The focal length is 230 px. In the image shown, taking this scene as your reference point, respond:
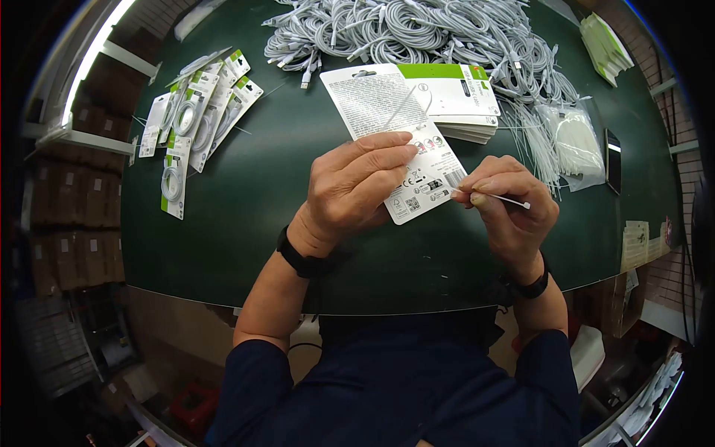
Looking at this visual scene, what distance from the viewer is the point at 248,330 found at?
29.5 centimetres

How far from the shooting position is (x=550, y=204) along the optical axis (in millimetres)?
141

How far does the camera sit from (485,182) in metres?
0.156

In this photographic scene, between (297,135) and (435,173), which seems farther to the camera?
(297,135)

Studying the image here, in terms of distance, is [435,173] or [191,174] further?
[191,174]

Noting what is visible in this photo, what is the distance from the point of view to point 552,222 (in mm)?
148

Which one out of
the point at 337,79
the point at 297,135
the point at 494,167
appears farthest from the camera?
the point at 297,135

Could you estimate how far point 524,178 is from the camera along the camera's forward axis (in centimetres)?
13.9

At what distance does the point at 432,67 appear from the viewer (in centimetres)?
27.2

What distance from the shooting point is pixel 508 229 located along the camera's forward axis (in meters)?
0.171

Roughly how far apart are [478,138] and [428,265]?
221 millimetres

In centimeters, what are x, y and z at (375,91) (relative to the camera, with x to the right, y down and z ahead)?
(2.0, -15.3, 21.3)

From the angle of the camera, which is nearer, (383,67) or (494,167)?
(494,167)

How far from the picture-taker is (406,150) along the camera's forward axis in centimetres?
20.2

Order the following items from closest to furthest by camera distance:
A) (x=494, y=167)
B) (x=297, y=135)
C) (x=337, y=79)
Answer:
(x=494, y=167), (x=337, y=79), (x=297, y=135)

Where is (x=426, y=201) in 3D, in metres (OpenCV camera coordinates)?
(0.066, -0.032, 0.211)

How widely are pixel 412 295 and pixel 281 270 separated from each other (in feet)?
0.658

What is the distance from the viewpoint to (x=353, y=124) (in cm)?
20.4

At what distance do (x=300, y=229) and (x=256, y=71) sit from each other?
38.7 centimetres

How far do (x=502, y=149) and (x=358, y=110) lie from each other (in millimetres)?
276

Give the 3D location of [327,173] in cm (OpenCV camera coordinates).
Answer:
(-2.5, -5.2, 19.2)

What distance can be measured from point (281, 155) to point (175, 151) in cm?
26.2

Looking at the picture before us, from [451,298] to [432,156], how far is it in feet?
0.749
